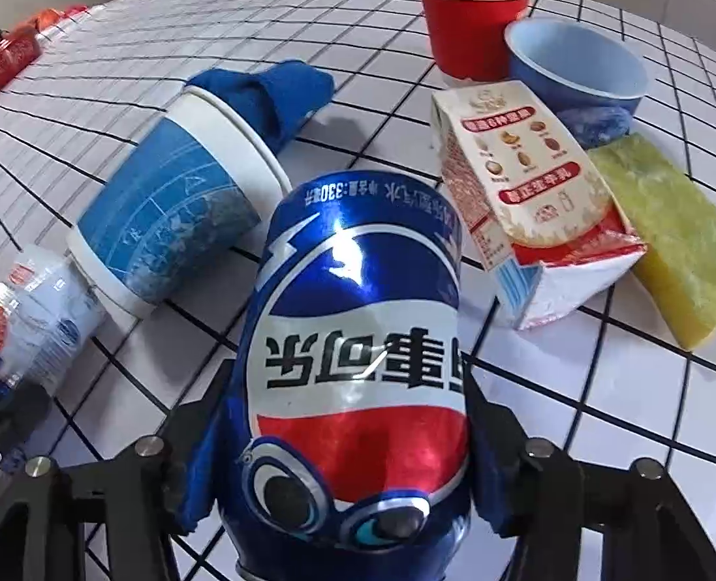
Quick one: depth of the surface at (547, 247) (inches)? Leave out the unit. 5.0
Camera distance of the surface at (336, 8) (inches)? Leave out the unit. 12.7
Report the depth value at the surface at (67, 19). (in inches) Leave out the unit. 24.8
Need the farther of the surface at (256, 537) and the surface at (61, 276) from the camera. surface at (61, 276)
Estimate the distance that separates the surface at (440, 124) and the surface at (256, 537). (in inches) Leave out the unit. 6.7
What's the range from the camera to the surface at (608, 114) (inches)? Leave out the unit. 5.8
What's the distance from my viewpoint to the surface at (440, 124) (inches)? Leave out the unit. 6.6
